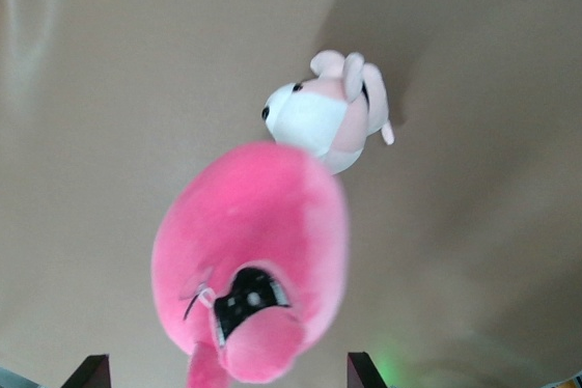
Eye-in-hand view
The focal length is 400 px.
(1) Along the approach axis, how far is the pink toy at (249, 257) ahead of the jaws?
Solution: 17.0 cm or so.
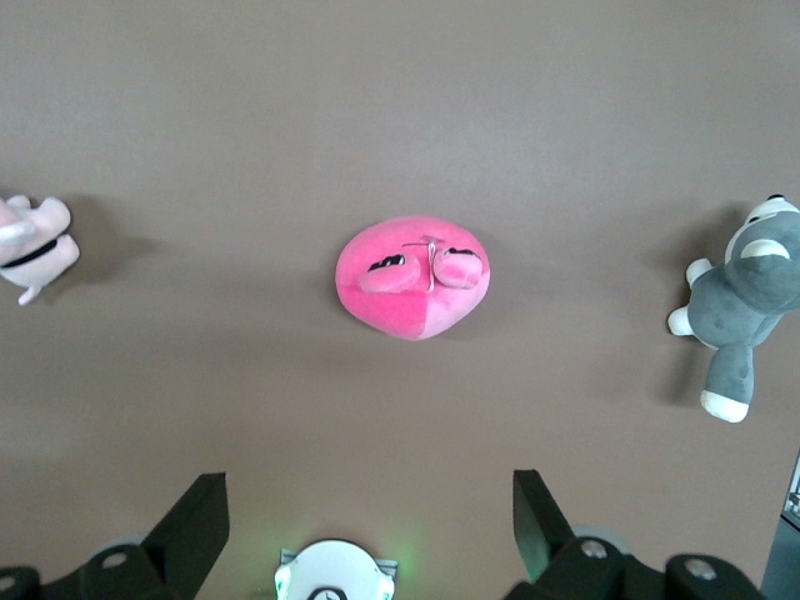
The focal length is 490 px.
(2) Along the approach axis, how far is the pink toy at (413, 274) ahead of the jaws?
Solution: 33.9 cm or so.
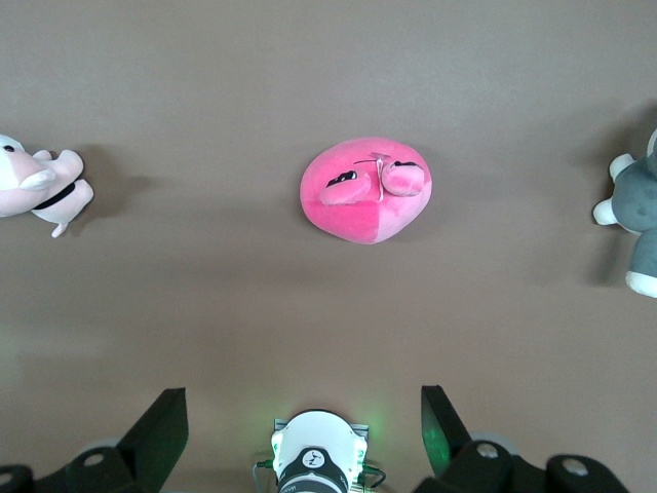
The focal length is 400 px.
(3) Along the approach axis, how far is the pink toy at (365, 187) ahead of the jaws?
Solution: 32.3 cm or so.
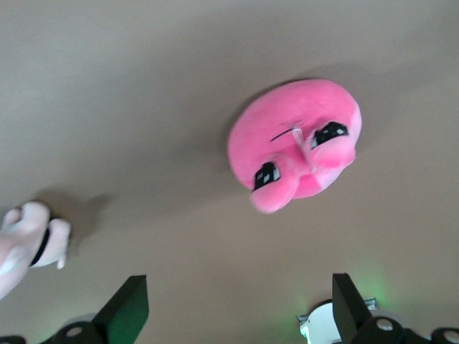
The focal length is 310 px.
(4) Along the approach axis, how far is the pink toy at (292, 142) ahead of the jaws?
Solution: 20.2 cm or so.
